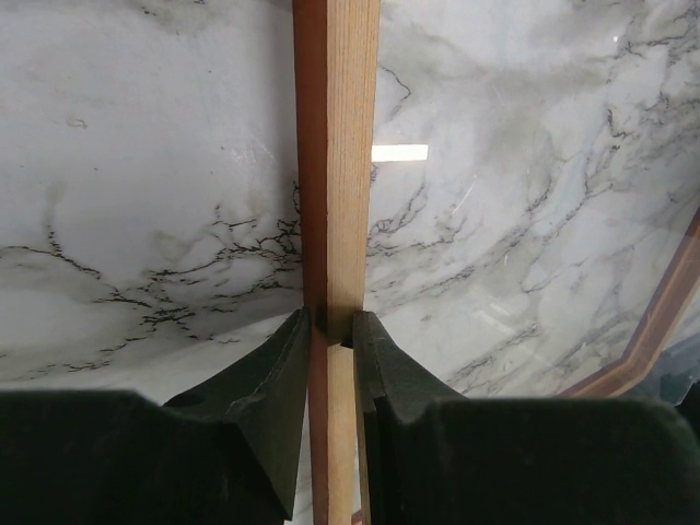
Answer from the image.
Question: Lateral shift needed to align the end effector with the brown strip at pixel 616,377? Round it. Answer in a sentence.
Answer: The arm's lateral step to align the jaws with the brown strip at pixel 616,377 is 25 centimeters to the right.

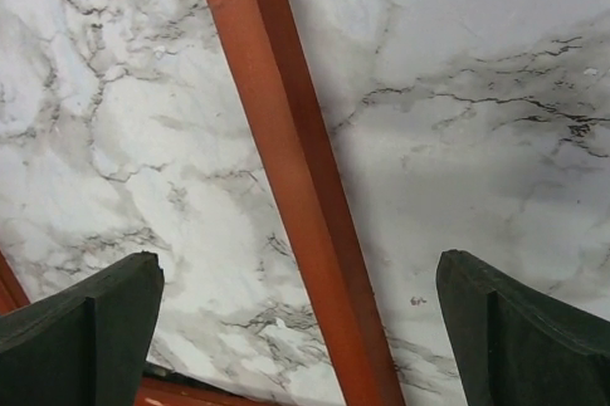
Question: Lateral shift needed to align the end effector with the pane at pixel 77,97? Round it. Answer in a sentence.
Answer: The arm's lateral step to align the jaws with the pane at pixel 77,97 is 12 centimeters to the left.

